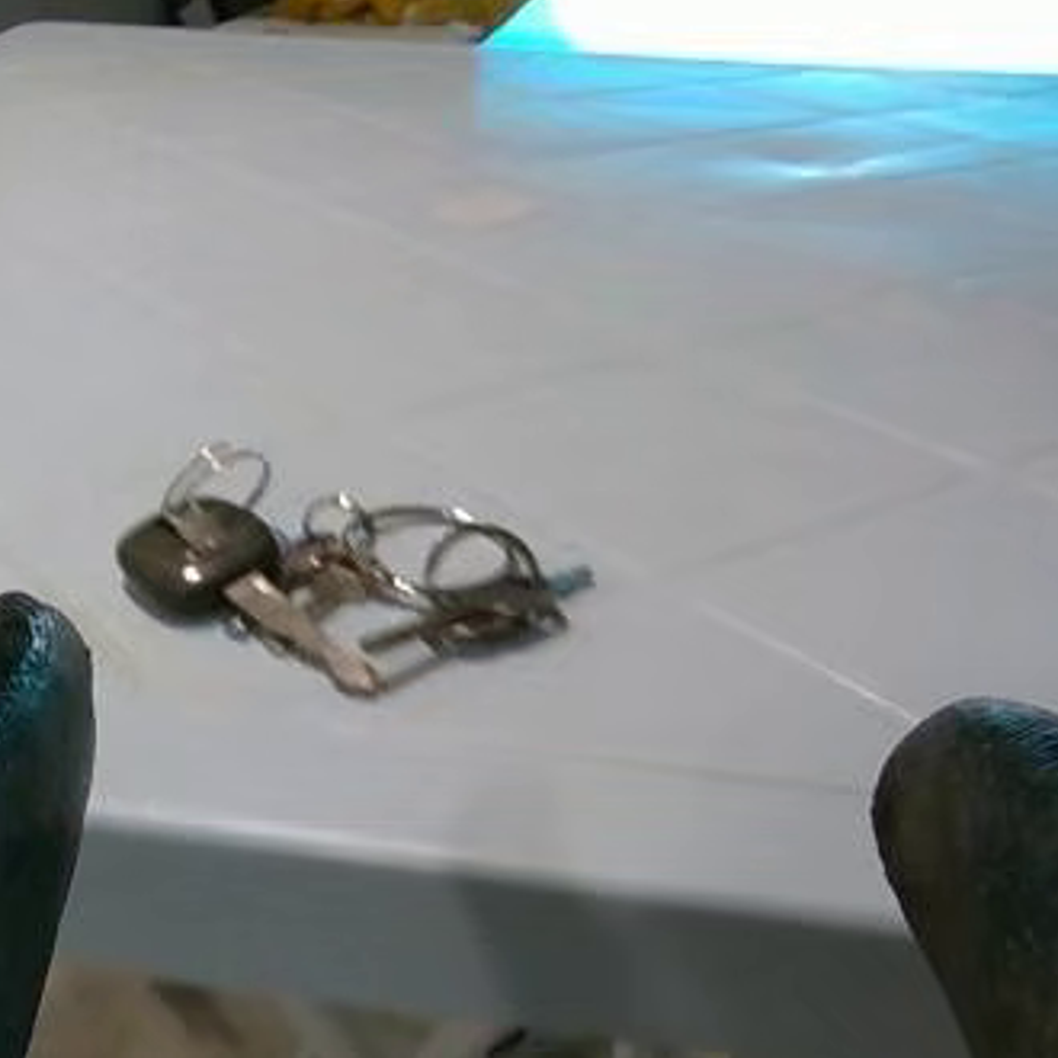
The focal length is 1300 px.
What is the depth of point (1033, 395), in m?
0.397
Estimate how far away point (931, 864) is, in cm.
9.7
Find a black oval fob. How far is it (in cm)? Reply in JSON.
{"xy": [181, 562], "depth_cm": 28.8}
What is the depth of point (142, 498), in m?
0.339
